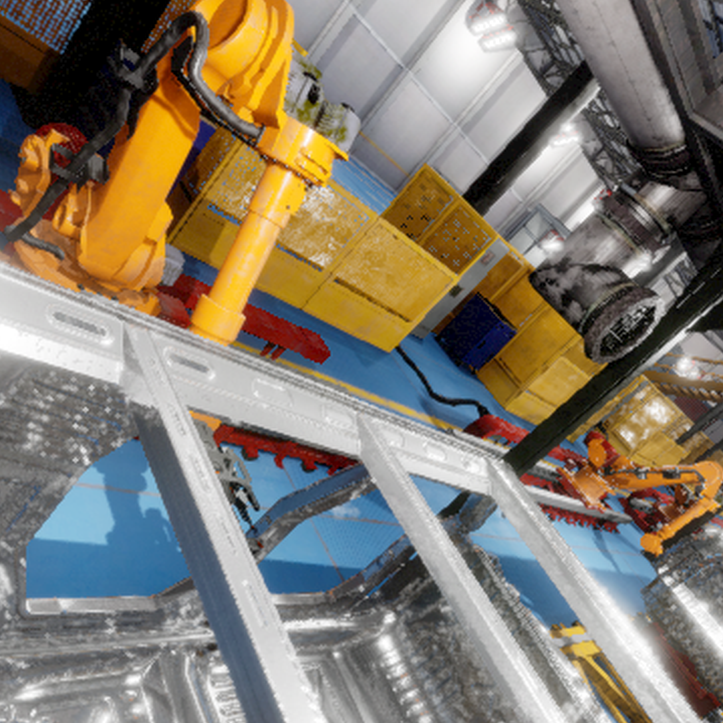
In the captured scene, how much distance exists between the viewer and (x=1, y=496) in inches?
59.6

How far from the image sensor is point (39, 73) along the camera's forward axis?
7.12 m

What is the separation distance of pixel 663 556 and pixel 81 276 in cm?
605

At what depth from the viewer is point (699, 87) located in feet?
11.5

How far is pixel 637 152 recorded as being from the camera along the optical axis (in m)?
4.17

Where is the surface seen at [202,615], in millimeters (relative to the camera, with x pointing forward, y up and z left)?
(2445, -1009, 630)

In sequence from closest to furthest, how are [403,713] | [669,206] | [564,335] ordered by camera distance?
[403,713], [669,206], [564,335]

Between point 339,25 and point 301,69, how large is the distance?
2548 centimetres

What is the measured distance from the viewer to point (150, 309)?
3729 millimetres

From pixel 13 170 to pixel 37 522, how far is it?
4.87m

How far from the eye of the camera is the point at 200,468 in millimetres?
934

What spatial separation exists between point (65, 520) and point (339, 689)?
1.58 meters

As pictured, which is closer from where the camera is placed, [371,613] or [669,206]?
[371,613]

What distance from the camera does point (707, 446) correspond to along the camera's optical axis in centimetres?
2477

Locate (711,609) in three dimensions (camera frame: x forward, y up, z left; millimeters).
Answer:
(9184, -3692, -5189)

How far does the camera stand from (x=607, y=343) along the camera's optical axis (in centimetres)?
465

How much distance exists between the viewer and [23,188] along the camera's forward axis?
3.19 meters

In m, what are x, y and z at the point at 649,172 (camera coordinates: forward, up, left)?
(4.32, 1.19, -1.85)

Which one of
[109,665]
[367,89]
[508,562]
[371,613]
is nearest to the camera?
[109,665]

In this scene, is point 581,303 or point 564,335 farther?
point 564,335

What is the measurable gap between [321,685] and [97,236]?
2297 mm

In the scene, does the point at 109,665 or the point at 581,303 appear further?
the point at 581,303

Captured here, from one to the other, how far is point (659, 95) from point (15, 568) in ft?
12.1
